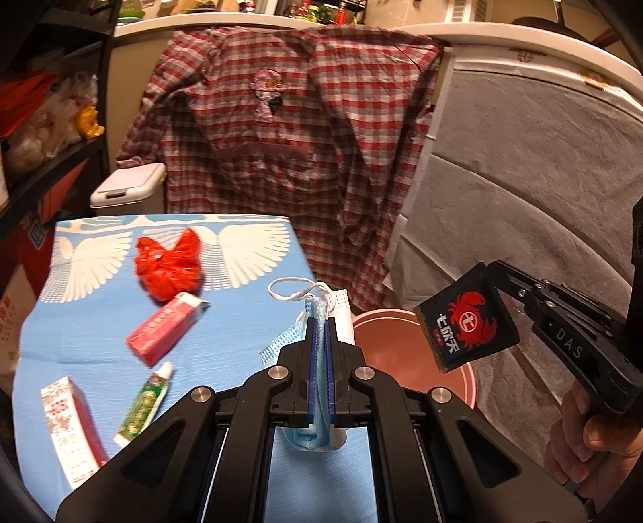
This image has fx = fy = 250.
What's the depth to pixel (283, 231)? 46.3 cm
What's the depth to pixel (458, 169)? 37.8 cm
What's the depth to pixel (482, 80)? 27.7 cm
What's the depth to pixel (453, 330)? 18.9 cm
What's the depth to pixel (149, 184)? 49.3 cm
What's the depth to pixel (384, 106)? 43.4 cm
